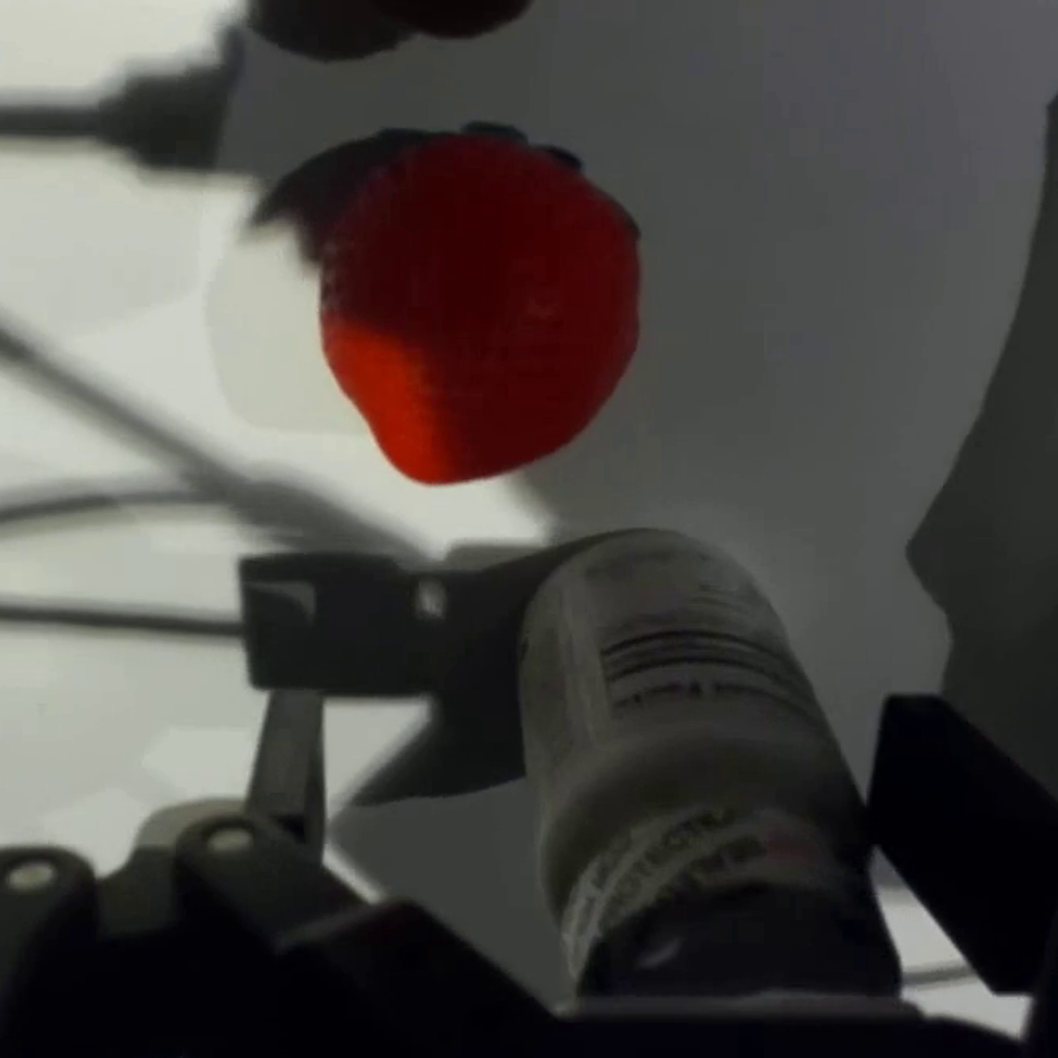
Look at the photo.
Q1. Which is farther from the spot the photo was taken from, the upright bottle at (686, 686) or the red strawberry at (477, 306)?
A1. The upright bottle

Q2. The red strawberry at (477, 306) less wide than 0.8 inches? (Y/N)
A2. N

